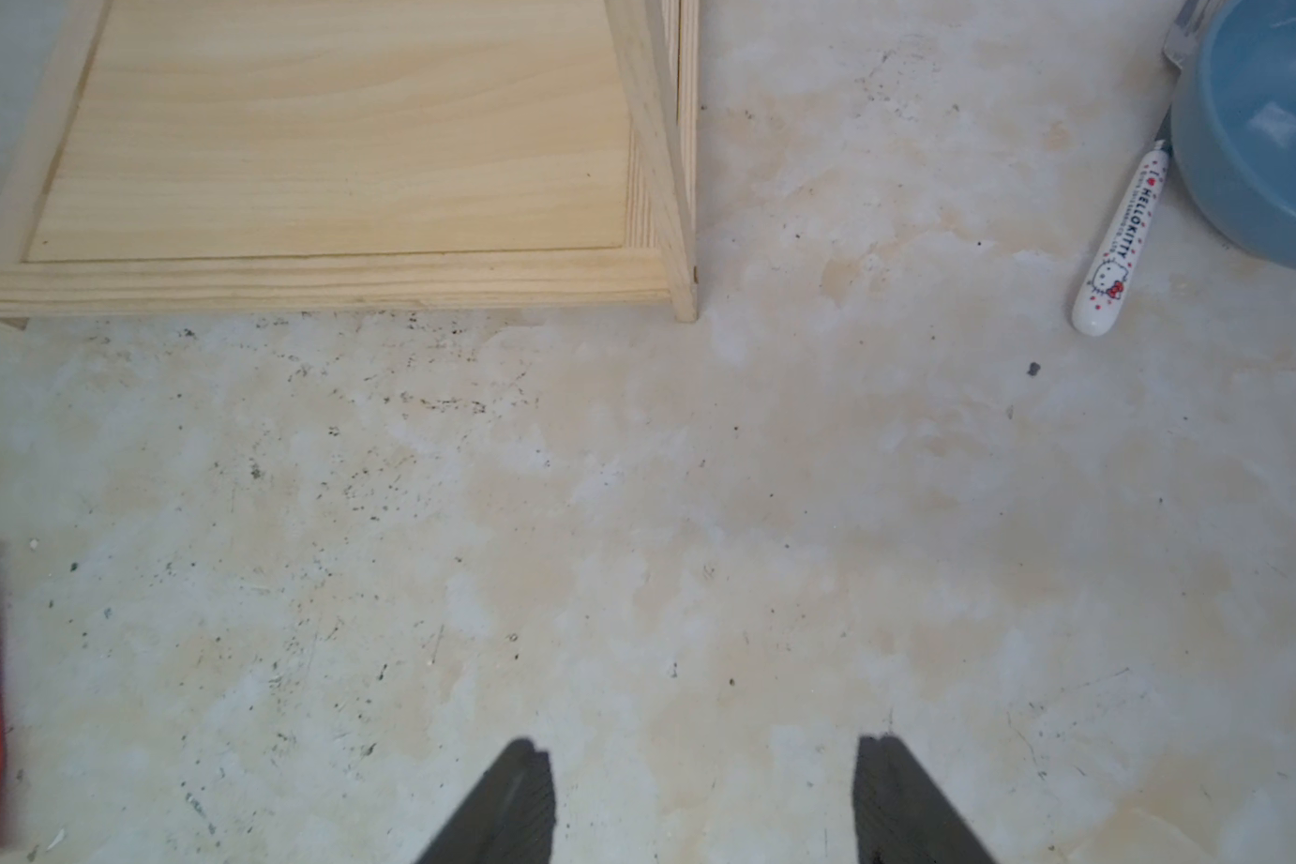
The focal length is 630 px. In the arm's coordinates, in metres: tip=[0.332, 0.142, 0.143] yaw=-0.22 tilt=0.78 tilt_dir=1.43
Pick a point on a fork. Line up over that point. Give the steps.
Fork: pixel (1125, 220)
Going straight down, the gripper lands at: (740, 671)
Error right in the picture ≈ 0.154 m
Error up in the picture ≈ 0.156 m
Picture right, in the arm's axes = (cos(yaw), sin(yaw)) = (cos(-0.22), sin(-0.22)) = (0.976, -0.218)
Picture up, in the arm's axes = (-sin(yaw), cos(yaw)) = (0.218, 0.976)
Move = error right · picture right + error up · picture up = 0.154 · (0.976, -0.218) + 0.156 · (0.218, 0.976) = (0.184, 0.119) m
Target = tip + move = (0.332, 0.142) + (0.184, 0.119) = (0.516, 0.261) m
Distance to move = √(0.184² + 0.119²) = 0.219 m
Lined up before moving (within 0.02 m)? 0.219 ≥ 0.02, so no
